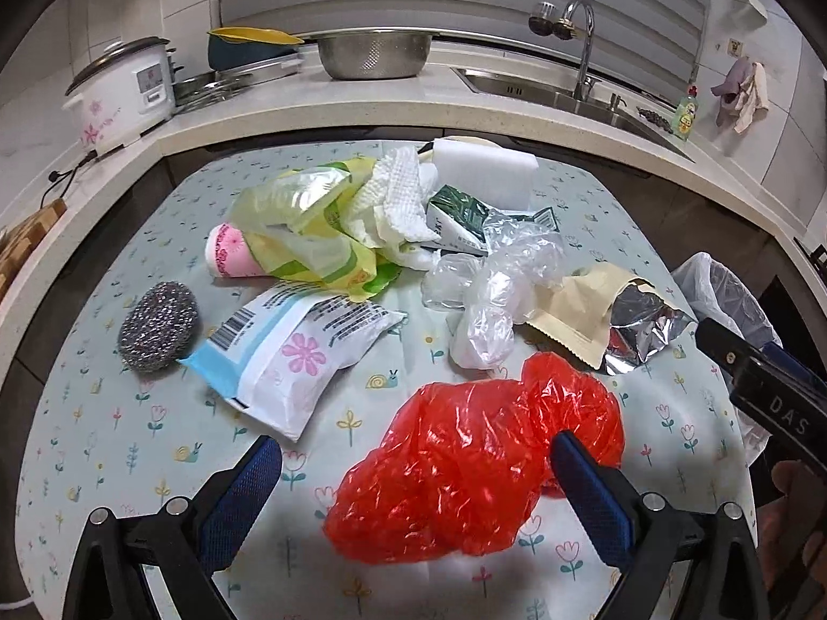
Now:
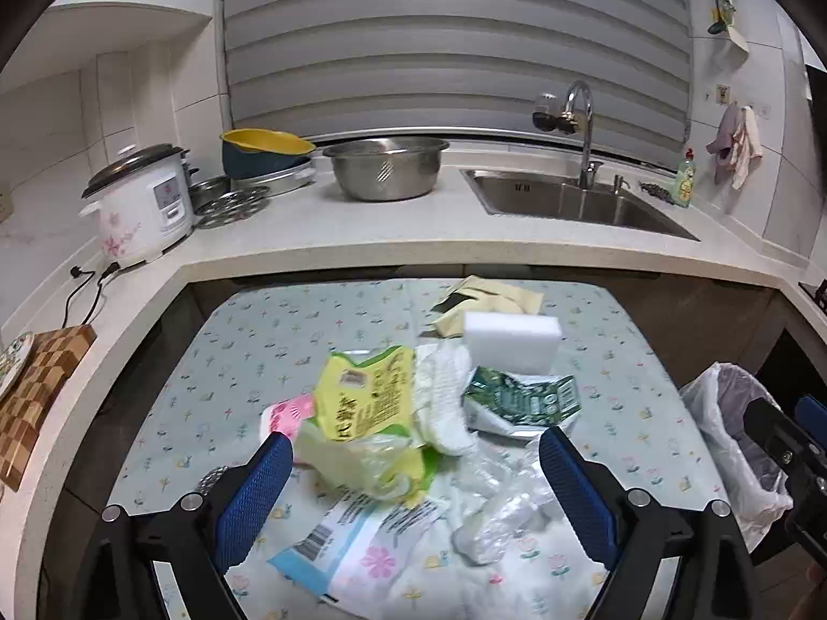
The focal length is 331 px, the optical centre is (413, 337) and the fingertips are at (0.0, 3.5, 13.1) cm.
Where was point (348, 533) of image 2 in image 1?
[272, 316]
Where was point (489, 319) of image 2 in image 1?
[461, 144]
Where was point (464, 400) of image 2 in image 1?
[427, 206]
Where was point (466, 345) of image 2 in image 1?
[434, 164]
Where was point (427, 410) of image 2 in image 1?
[383, 205]
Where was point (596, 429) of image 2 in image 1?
[576, 270]
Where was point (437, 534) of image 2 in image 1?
[387, 349]
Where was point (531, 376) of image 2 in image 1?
[506, 210]
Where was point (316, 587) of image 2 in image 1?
[227, 388]
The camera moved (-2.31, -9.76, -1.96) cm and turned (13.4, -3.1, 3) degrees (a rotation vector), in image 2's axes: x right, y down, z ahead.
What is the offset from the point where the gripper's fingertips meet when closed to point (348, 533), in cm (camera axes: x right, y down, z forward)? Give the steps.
Same point in image 1: (272, 316)
Lens distortion: too large to triangulate
Estimated depth ≈ 18.7 cm
Right of the camera ≈ -4.3 cm
Down from the camera ≈ 12.8 cm
From the fingertips = (right, down, depth) - fingertips = (-4.3, 12.8, 18.7) - (0.0, 3.5, 13.1) = (-4.3, 9.3, 5.6) cm
Between the fingers? no
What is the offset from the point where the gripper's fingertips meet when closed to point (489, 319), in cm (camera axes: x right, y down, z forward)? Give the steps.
Same point in image 1: (461, 144)
Lens distortion: too large to triangulate
Estimated depth ≈ 32.0 cm
Right of the camera ≈ 7.5 cm
Down from the camera ≈ -1.9 cm
From the fingertips = (right, down, depth) - fingertips = (7.5, -1.9, 32.0) - (0.0, 3.5, 13.1) = (7.5, -5.4, 18.9) cm
Between the fingers? no
